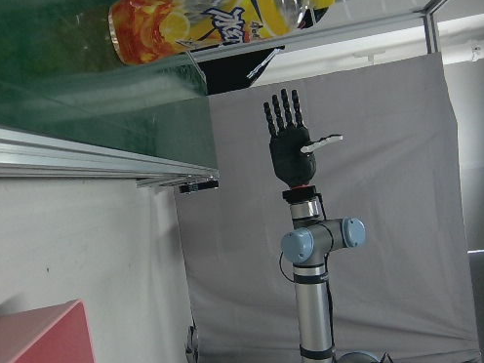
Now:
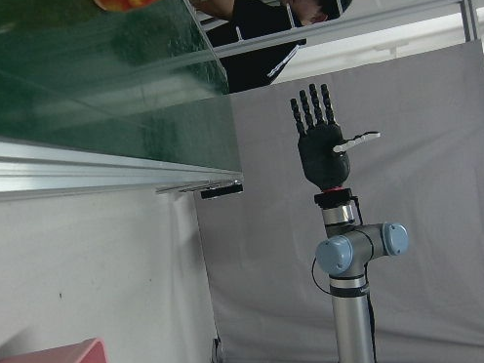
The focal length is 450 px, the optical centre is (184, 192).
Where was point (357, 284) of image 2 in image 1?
[318, 272]
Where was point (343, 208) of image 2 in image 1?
[309, 204]
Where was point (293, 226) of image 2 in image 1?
[266, 221]
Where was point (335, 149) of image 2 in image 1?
[302, 150]
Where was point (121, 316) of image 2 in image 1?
[101, 294]
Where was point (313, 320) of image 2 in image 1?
[283, 309]
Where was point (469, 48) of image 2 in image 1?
[430, 60]
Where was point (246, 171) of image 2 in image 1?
[222, 168]
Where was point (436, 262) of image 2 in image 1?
[396, 257]
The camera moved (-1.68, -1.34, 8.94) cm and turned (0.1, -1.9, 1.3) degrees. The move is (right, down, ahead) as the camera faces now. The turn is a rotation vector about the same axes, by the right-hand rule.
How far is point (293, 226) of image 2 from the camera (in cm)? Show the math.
In image 1: (266, 221)
Lens distortion: small
With the camera's turn undone = (266, 221) rotated by (-0.1, 1.9, -1.3) degrees = (282, 220)
Disparity in x = 282 - 293 = -11 px
Pixels from centre = 282 - 184 = 98 px
Depth = (focal length × move right - pixels from centre × move ahead) / disparity = (450 × (-1.68) - 98 × 8.94) / (-11) = (-756 - 876.12) / (-11) = -1632.12 / (-11) = 148.4 cm
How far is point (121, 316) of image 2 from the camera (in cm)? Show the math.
In image 1: (101, 294)
Lens distortion: small
With the camera's turn undone = (101, 294) rotated by (-0.1, 1.9, -1.3) degrees = (119, 296)
Disparity in y = 296 - 316 = -20 px
Pixels from centre = 296 - 192 = 104 px
Depth = (focal length × move down - pixels from centre × move ahead) / disparity = (450 × (-1.34) - 104 × 8.94) / (-20) = (-603 - 929.76) / (-20) = -1532.76 / (-20) = 76.6 cm
